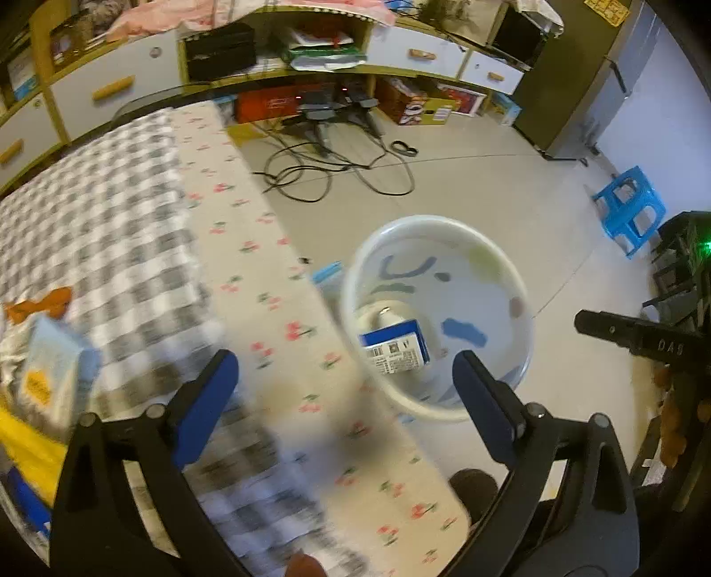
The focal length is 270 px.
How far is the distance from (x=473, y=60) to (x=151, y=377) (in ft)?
4.319

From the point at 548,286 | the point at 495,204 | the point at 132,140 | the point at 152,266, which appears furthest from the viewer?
the point at 495,204

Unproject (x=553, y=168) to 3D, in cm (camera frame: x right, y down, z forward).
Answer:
(119.5, -63.2, 112.4)

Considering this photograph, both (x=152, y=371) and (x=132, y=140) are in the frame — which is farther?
(x=132, y=140)

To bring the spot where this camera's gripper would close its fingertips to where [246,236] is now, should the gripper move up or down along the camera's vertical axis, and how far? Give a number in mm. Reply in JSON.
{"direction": "up", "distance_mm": 68}

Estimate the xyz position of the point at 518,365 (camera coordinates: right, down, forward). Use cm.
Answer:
(15.3, 7.5, 19.6)

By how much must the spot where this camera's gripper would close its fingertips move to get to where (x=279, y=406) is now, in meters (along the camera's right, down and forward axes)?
(-0.039, 0.043, 0.019)

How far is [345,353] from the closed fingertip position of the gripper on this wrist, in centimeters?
4.3

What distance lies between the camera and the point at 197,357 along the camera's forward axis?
5.83 inches

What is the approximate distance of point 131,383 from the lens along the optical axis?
0.421ft

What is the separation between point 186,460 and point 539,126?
1.811m

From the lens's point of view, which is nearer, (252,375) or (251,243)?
(252,375)

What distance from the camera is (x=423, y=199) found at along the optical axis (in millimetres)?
709

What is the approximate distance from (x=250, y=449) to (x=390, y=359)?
0.691 feet

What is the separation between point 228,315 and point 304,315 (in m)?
0.051

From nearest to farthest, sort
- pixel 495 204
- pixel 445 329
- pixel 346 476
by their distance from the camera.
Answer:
pixel 346 476 → pixel 445 329 → pixel 495 204

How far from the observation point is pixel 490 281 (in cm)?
26.1

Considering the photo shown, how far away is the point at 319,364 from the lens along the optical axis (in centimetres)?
16.5

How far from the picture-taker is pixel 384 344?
0.314 meters

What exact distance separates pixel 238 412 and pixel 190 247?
0.125 meters

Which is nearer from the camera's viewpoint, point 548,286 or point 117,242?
point 117,242

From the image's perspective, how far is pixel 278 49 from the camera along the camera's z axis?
0.610 meters

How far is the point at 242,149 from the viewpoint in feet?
2.231

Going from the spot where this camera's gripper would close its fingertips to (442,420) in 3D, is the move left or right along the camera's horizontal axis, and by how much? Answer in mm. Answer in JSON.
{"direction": "right", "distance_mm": 71}

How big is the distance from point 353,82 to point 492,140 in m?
0.727

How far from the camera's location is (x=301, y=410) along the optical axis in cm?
15.1

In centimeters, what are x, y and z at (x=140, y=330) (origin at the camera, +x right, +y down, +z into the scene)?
(-13.8, 3.5, 14.6)
